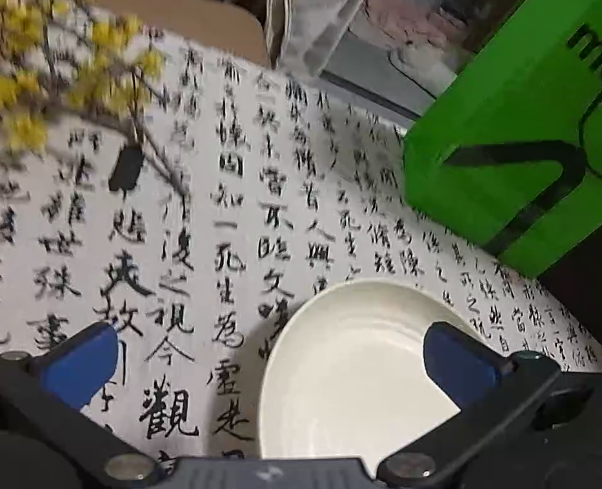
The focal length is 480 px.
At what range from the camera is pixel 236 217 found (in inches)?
11.99

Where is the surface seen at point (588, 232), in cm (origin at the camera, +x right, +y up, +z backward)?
(27.7, 0.7, -40.6)

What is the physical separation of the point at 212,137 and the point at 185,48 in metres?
0.104

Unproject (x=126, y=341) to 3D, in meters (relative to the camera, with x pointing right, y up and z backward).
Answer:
(-0.085, -0.049, -0.223)

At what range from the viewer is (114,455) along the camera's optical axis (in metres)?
0.062

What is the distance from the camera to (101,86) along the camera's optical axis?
25.9 cm

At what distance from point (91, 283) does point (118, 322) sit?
25 mm

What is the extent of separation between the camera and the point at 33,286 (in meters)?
0.210

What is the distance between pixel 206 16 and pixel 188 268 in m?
0.761

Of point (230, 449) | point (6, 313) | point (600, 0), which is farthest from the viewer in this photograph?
point (600, 0)

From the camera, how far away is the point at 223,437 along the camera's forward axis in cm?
22.1

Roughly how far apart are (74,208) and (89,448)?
0.211 meters

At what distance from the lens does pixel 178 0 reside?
2.763 ft

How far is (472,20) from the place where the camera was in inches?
130.61

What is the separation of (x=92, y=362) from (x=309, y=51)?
3.486ft

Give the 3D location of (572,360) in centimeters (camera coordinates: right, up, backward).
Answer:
(27.8, -12.3, -42.8)

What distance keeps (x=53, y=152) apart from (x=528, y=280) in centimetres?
44.4

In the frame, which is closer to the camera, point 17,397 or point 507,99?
point 17,397

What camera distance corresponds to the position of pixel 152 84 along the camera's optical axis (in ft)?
1.094

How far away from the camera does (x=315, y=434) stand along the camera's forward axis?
0.248 m

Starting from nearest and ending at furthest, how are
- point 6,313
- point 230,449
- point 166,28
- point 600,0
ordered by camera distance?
point 6,313 < point 230,449 < point 600,0 < point 166,28

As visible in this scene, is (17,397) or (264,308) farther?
(264,308)

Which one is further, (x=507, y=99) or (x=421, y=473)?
(x=507, y=99)
